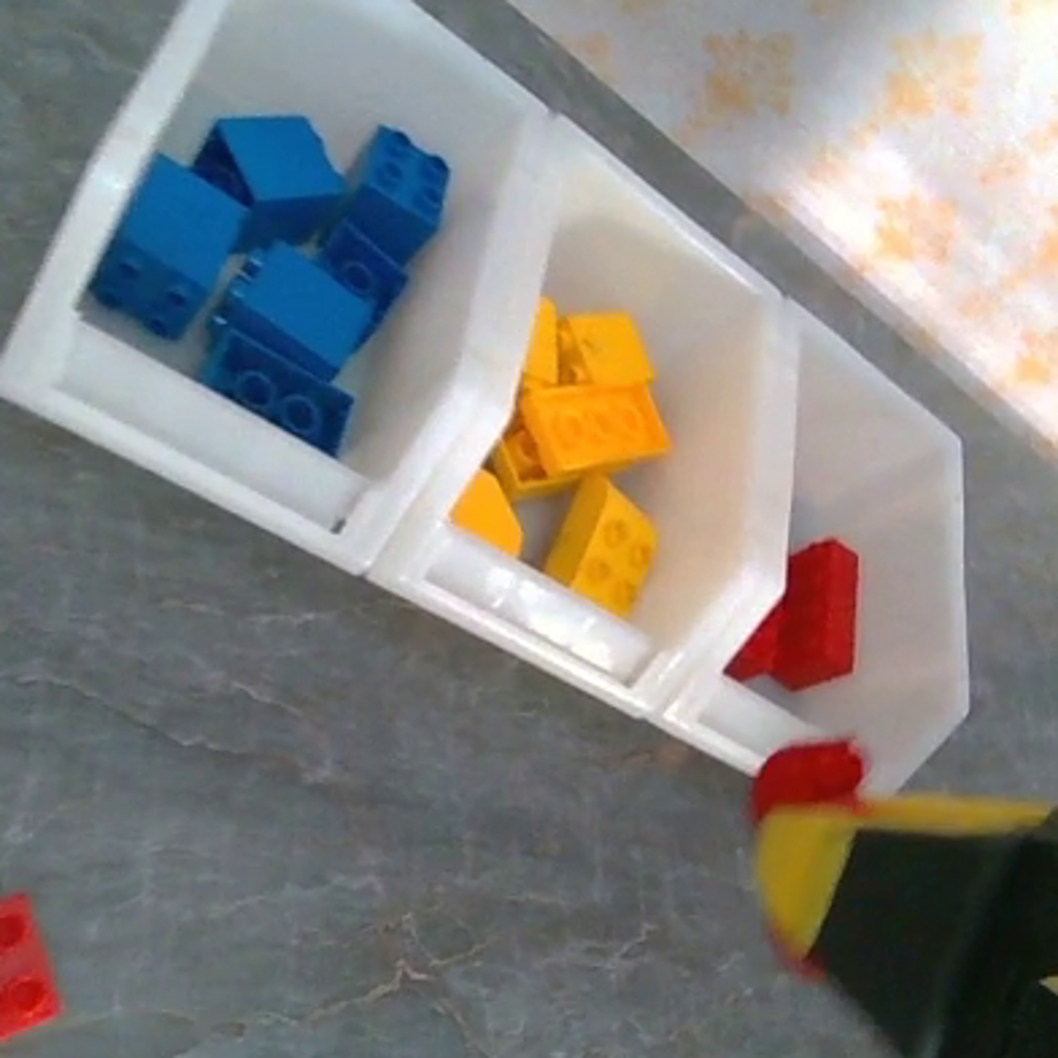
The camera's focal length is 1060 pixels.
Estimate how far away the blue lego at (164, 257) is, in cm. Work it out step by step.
Actual size: about 4.8 cm
Edge pixels: (132, 318), (204, 185)
Size in pixels = sqrt((204 - 132)^2 + (318 - 185)^2) = 151 px
Distance from the camera = focal length * actual size / size in pixels = 1060 * 4.8 / 151 = 33.7 cm
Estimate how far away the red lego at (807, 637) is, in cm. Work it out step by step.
Actual size: about 6.9 cm
Edge pixels: (781, 683), (855, 555)
Size in pixels = sqrt((855 - 781)^2 + (683 - 555)^2) = 148 px
Distance from the camera = focal length * actual size / size in pixels = 1060 * 6.9 / 148 = 49.4 cm
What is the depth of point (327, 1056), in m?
0.313
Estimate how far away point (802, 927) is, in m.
0.260
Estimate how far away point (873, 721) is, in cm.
44.5
